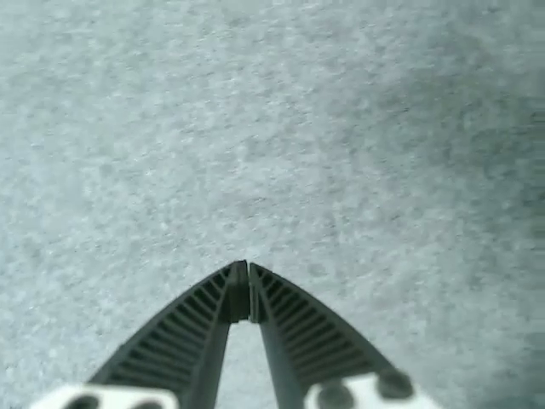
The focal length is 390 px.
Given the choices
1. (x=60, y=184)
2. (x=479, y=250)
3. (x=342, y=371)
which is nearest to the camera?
(x=342, y=371)

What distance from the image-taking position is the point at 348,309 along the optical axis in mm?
262

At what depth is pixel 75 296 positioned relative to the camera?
12.56 inches

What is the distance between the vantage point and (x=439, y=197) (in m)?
0.25

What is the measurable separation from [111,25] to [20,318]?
255 millimetres

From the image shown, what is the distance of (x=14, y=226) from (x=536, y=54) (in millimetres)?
405

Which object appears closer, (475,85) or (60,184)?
(475,85)

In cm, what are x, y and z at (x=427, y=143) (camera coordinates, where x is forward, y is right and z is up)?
(24.8, 10.4, 3.6)

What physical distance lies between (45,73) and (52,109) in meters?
0.03

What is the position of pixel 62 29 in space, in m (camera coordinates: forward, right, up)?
(0.311, -0.161, 0.136)

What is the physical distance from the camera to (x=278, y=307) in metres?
0.11

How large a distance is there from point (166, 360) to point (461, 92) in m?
0.24

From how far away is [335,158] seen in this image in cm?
26.4

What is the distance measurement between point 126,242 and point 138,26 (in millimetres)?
165

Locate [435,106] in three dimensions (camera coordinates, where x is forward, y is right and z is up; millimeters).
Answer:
(247, 109, 59)

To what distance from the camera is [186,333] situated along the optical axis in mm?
96

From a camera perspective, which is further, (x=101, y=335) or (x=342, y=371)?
(x=101, y=335)

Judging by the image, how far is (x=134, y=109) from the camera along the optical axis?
0.988ft

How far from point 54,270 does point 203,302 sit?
26.6 cm

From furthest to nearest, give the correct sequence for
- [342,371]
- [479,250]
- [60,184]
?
[60,184] > [479,250] > [342,371]

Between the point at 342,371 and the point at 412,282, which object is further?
the point at 412,282

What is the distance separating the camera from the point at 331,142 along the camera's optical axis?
26.5 centimetres

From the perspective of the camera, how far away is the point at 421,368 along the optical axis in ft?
0.82
